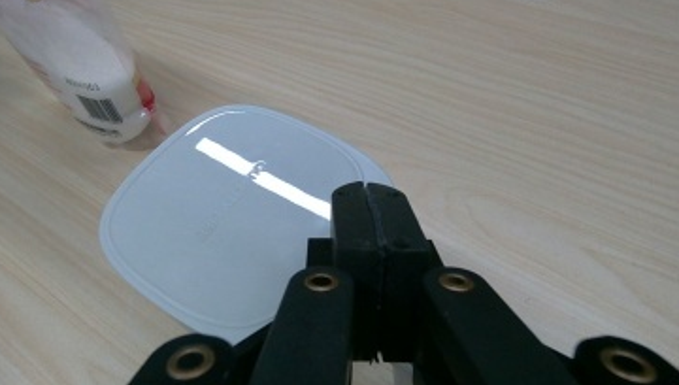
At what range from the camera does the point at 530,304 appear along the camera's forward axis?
219 mm

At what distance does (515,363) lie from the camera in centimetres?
5.5

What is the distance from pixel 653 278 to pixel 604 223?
0.121ft

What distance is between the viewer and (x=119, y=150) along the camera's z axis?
0.961ft

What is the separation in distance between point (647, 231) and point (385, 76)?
20.0cm

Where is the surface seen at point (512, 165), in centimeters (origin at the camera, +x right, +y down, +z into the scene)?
(11.3, -1.8, 27.0)

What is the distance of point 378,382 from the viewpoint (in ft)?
0.659

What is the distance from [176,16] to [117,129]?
17.4cm

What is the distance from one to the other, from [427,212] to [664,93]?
0.204 m

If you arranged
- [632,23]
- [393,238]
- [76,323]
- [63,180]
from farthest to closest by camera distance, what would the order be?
[632,23]
[63,180]
[76,323]
[393,238]

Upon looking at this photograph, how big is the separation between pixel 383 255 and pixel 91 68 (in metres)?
0.231

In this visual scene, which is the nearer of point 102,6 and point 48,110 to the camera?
point 102,6

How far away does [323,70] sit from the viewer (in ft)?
1.083

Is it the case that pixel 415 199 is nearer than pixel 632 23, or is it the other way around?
pixel 415 199

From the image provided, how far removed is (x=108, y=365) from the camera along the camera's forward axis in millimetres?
210

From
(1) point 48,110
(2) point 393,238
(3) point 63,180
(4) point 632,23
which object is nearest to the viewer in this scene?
(2) point 393,238

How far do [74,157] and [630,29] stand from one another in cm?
44.9

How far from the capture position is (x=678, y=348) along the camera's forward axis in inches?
8.04

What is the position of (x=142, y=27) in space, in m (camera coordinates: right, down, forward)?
(-0.185, -0.155, 0.376)

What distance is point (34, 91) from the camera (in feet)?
1.097

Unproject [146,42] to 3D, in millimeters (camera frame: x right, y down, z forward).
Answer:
(-175, -136, 363)

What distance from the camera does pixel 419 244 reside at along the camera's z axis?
82mm

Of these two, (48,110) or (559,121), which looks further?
(48,110)
